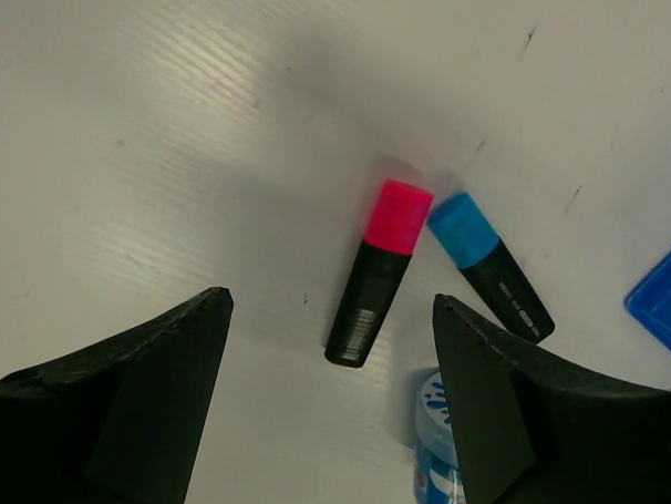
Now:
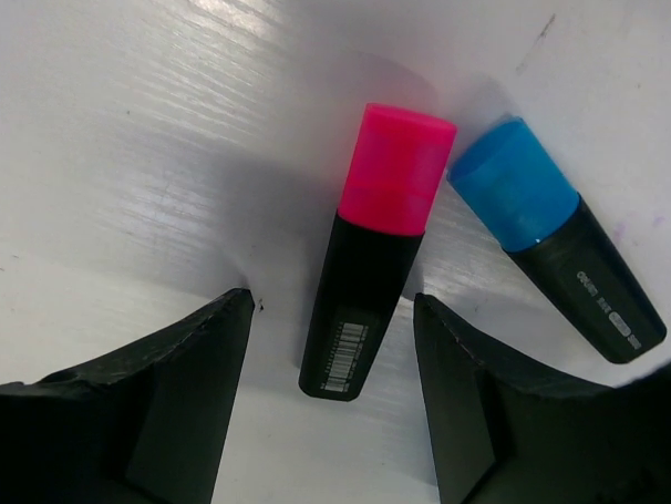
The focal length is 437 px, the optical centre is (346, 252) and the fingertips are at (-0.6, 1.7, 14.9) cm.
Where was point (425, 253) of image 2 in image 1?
[410, 268]
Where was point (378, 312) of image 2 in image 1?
[382, 303]
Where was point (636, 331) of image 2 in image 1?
[536, 324]
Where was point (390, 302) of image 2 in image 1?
[390, 296]
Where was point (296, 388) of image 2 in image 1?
[323, 357]
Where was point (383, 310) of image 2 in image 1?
[385, 302]
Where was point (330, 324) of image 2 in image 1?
[352, 309]
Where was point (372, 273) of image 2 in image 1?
[381, 276]
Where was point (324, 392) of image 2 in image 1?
[343, 360]
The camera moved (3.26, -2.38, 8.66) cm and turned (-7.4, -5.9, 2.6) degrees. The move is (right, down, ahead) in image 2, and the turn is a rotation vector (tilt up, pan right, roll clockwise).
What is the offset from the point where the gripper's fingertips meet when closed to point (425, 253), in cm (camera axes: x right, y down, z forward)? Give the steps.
Match in image 1: (410, 268)
Lens distortion: small
Without the rotation = (410, 268) rotated by (7.4, 5.9, -2.6) degrees = (457, 207)
Parallax in y = 207 − 253 = -46 px
Pixels from centre = 207 − 252 = -45 px
Depth = (focal length × move down − pixels from centre × move ahead) / parallax = (437 × (-2.38) − (-45) × 8.66) / (-46) = (-1040.06 − (-389.7)) / (-46) = -650.36 / (-46) = 14.1 cm
Right of the camera = (x − centre x) × depth / focal length = (425 − 346) × 14.1 / 437 = 2.5 cm
Down from the camera = (y − centre y) × depth / focal length = (253 − 252) × 14.1 / 437 = 0.0 cm
Offset = (right, down, depth) − fingertips = (2.5, 0.0, 14.1) − (-0.6, 1.7, 14.9) = (3.1, -1.7, -0.8) cm
If I closed now, would that point be between the fingertips? maybe
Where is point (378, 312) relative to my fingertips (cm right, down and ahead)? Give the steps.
Match in image 1: (382, 303)
Lens distortion: small
Without the rotation = (382, 303) rotated by (7.4, 5.9, -2.6) degrees = (429, 244)
Parallax in y = 244 − 312 = -68 px
Pixels from centre = 244 − 252 = -8 px
Depth = (focal length × move down − pixels from centre × move ahead) / parallax = (437 × (-2.38) − (-8) × 8.66) / (-68) = (-1040.06 − (-69.28)) / (-68) = -970.78 / (-68) = 14.3 cm
Right of the camera = (x − centre x) × depth / focal length = (378 − 346) × 14.3 / 437 = 1.0 cm
Down from the camera = (y − centre y) × depth / focal length = (312 − 252) × 14.3 / 437 = 2.0 cm
Offset = (right, down, depth) − fingertips = (1.0, 2.0, 14.3) − (-0.6, 1.7, 14.9) = (1.6, 0.3, -0.6) cm
If I closed now, would that point be between the fingertips? yes
